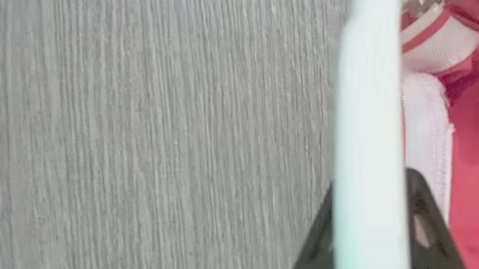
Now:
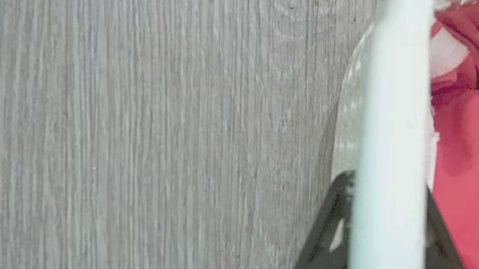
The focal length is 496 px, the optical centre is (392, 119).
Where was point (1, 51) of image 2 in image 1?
[87, 42]
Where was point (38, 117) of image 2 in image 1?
[123, 100]
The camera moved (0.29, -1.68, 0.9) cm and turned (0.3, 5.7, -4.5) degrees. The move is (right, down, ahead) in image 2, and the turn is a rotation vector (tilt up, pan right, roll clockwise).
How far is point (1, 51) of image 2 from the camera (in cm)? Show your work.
In image 1: (87, 42)
Lens distortion: too large to triangulate
Estimated depth ≈ 19.2 cm
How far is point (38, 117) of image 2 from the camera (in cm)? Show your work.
In image 1: (123, 100)
Lens distortion: small
With the camera's turn undone = (123, 100) rotated by (-0.3, -5.7, 4.5) degrees = (58, 77)
Disparity in y = 77 - 117 = -40 px
Pixels from centre = 77 - 119 = -42 px
Depth = (focal length · move down - pixels from centre · move ahead) / disparity = (496 · (-1.68) - (-42) · 0.9) / (-40) = (-833.28 - (-37.8)) / (-40) = -795.48 / (-40) = 19.9 cm
